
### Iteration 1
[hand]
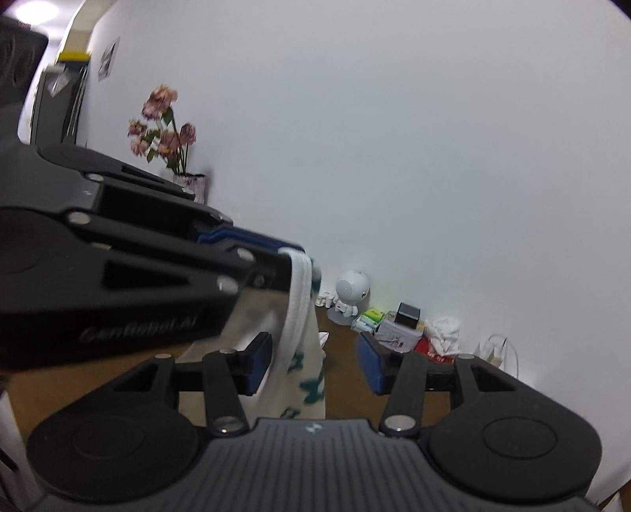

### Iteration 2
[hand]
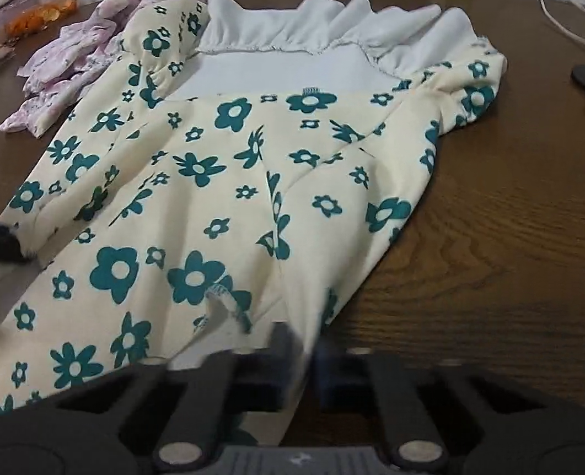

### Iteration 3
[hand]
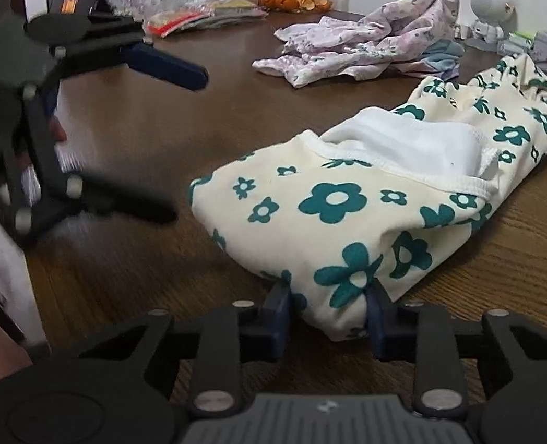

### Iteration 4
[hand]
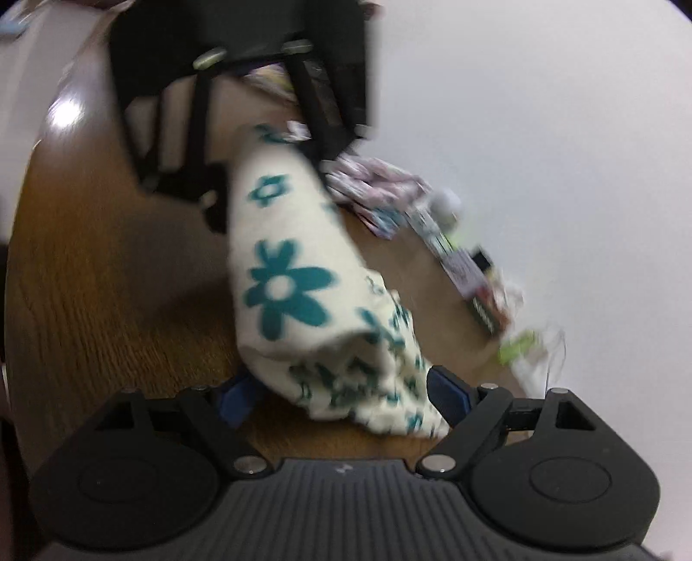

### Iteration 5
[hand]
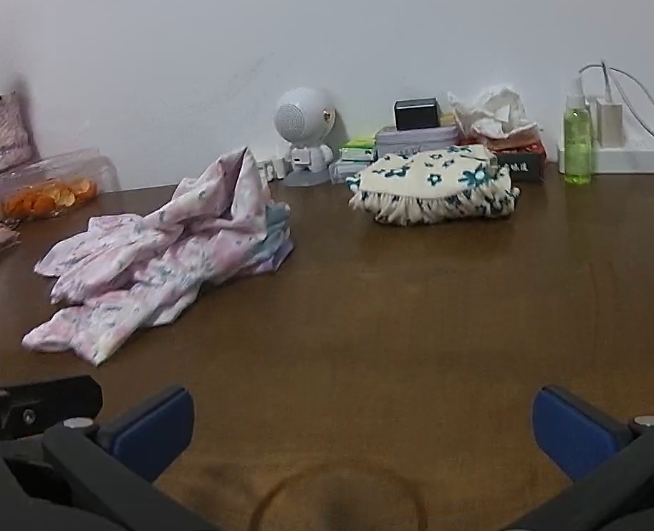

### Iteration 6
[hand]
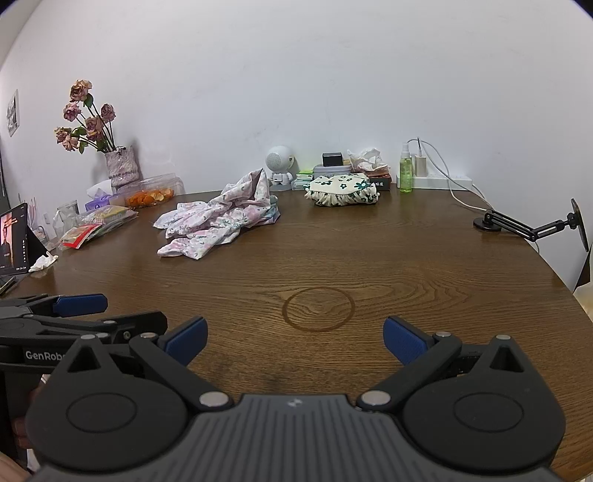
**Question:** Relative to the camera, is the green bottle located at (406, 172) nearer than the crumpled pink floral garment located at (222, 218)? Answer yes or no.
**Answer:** no

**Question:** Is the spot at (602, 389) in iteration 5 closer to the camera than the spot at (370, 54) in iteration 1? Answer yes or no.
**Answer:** yes

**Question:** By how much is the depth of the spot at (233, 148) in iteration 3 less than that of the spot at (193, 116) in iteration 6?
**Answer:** 53.2 cm

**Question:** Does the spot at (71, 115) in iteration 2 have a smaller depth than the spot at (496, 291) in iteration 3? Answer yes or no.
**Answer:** no

